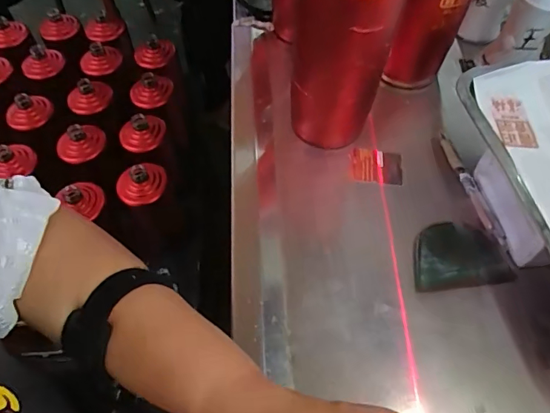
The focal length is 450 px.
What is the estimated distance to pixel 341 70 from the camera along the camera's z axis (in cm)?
36.9

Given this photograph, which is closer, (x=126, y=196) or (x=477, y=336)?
(x=477, y=336)

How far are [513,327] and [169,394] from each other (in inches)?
10.70

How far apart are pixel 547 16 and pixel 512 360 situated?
13.83 inches

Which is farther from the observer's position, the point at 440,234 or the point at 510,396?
the point at 440,234

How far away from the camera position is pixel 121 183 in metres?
0.681

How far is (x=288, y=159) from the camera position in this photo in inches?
17.91

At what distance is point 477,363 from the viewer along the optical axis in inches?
13.54

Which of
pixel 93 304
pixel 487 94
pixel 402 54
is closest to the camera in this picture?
pixel 93 304

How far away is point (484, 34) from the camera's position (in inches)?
22.36

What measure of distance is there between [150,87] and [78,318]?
1.921ft

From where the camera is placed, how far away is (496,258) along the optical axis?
378mm

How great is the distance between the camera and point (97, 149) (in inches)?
28.82

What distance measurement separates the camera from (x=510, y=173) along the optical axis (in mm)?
390

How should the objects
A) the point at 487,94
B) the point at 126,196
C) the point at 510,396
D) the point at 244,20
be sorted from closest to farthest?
the point at 510,396
the point at 487,94
the point at 244,20
the point at 126,196

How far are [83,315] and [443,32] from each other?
1.368 feet

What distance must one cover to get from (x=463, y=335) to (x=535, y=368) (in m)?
0.055

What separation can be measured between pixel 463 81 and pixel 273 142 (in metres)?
0.186

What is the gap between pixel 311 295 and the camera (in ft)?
1.197

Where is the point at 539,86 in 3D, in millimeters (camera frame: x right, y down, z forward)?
(249, -113, 426)

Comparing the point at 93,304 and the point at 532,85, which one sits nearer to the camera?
the point at 93,304

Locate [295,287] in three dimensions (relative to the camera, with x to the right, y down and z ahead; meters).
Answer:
(0.017, 0.068, 0.372)

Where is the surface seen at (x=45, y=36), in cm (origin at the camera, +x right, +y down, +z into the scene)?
(-44.3, -32.8, 85.9)
